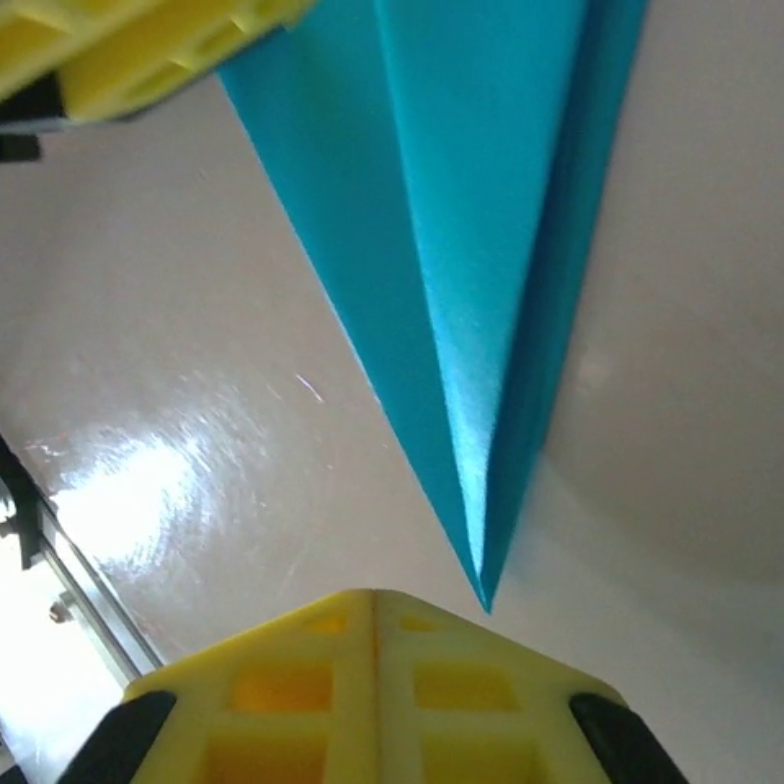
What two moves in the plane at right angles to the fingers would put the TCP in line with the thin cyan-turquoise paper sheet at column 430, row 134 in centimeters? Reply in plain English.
Jog 0.8 centimeters to the right and 6.4 centimeters up.

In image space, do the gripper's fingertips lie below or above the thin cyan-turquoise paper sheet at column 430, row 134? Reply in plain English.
In the photo, the gripper's fingertips are below the thin cyan-turquoise paper sheet at column 430, row 134.

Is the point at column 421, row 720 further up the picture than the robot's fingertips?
No.

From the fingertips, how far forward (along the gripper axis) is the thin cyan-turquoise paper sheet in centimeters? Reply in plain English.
Roughly 3.1 centimeters.

